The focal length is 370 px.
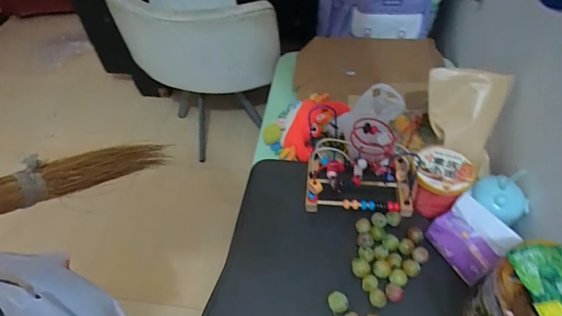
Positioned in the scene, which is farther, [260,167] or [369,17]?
[369,17]

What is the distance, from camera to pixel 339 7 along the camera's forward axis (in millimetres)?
1286

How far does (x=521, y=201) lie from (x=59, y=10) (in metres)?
2.481

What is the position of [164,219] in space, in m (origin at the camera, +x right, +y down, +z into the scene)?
(-0.477, 0.253, 1.517)

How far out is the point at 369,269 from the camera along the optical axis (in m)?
0.694

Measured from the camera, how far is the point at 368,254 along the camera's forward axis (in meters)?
0.728

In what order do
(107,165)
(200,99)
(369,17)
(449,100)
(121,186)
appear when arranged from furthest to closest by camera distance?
(200,99) → (121,186) → (369,17) → (449,100) → (107,165)

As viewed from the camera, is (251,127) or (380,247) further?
(251,127)

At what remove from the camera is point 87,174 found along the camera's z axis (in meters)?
0.539

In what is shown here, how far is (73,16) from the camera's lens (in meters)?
2.156

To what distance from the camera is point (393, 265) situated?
27.97 inches

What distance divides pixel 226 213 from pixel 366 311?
943 mm

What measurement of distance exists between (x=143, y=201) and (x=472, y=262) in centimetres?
126.5

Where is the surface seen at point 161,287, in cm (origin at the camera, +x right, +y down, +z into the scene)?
(-42.8, 46.6, 133.4)

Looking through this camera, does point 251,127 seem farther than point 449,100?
Yes

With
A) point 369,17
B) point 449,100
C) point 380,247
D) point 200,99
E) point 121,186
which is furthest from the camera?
point 200,99

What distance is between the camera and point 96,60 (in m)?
2.205

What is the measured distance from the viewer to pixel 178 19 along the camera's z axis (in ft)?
3.983

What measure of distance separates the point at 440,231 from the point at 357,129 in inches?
9.87

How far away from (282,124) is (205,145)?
722mm

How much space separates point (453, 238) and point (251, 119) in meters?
1.135

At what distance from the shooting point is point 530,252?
0.507 metres

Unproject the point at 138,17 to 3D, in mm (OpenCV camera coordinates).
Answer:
(-481, -472, 1253)
